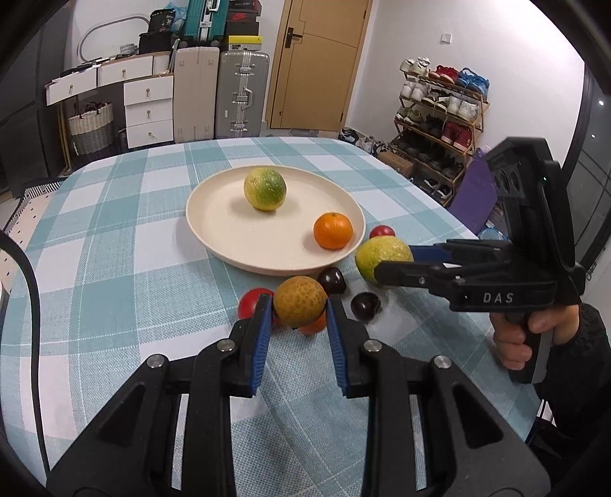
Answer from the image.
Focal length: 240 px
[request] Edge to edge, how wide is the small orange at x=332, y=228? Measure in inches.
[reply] Approx. 1.6 in.
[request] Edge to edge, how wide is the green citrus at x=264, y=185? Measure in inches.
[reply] Approx. 1.9 in.
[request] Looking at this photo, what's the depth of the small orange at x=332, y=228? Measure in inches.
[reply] Approx. 8.9 in.
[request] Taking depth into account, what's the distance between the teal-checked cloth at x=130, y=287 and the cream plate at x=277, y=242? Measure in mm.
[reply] Approx. 152 mm.
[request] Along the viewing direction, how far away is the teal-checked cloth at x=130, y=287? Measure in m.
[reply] Approx. 0.166 m.
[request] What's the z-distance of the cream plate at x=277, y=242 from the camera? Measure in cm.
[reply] Approx. 23.9 cm.
